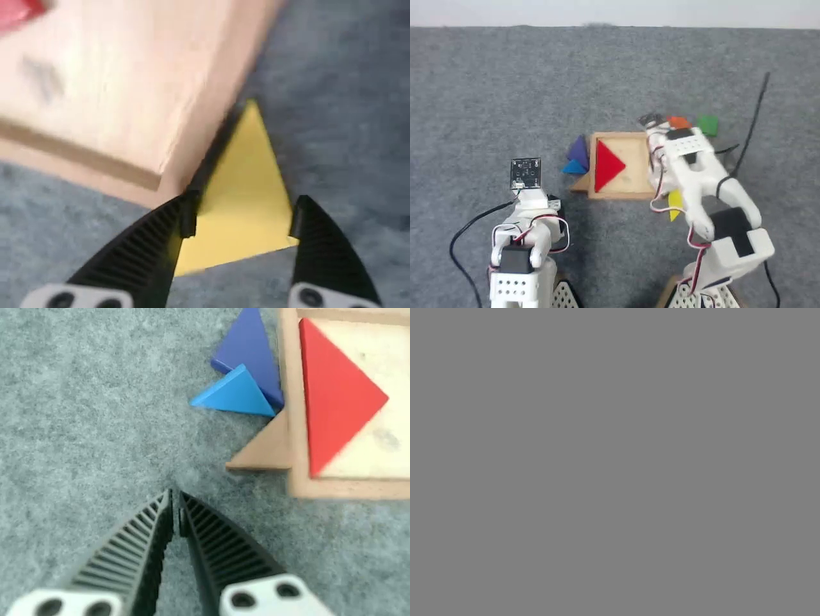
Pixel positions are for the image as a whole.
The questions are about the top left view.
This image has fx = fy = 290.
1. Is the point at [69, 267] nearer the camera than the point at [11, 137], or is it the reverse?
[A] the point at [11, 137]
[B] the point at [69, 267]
A
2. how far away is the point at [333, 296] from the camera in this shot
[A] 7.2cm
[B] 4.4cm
A
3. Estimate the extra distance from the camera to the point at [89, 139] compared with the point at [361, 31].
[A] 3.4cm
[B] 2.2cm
B
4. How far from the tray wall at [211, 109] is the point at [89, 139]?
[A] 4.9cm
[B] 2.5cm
A
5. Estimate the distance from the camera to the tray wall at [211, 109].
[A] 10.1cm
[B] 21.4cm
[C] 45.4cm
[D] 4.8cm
A
